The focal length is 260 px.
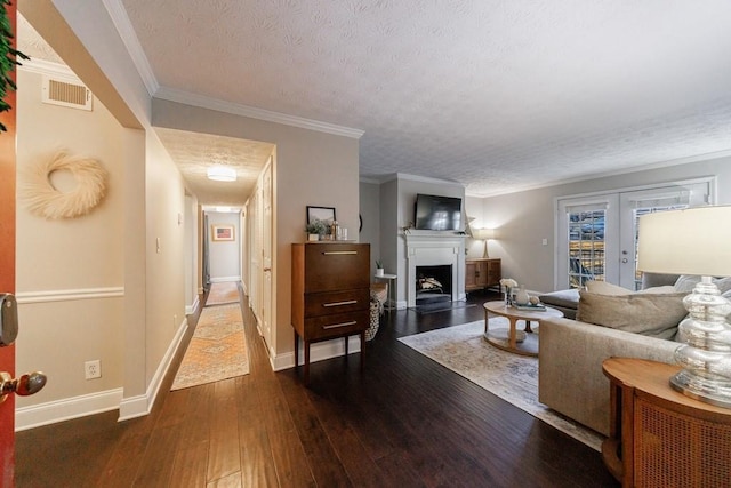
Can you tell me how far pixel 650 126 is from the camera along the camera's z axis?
2822 mm

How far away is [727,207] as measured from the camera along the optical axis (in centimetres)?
104

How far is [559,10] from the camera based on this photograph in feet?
4.59

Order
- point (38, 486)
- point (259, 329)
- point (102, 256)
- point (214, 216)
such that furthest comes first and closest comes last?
point (214, 216), point (259, 329), point (102, 256), point (38, 486)

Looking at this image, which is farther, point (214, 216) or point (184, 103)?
point (214, 216)

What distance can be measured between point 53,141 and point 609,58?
12.2ft

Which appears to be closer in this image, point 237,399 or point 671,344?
point 671,344

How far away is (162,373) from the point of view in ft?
7.59

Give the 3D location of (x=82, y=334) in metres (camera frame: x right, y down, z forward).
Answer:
(-1.95, 0.62, 1.83)

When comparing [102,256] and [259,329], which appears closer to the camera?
[102,256]

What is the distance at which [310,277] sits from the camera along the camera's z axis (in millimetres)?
2283

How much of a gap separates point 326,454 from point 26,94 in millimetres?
2894

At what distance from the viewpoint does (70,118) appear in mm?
1786

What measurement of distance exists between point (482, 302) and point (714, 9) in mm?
4647

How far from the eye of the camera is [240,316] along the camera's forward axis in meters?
4.32

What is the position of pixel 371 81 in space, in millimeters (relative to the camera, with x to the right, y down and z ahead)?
(48, -1244, 2033)

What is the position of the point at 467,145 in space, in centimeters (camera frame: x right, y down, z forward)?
(132, -127, 342)

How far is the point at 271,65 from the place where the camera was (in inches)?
72.2

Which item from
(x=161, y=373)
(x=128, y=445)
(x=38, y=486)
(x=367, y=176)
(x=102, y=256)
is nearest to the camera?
(x=38, y=486)

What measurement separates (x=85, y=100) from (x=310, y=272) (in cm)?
196

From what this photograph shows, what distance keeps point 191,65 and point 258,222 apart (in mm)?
2281

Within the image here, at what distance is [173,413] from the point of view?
188cm

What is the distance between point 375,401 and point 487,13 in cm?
257
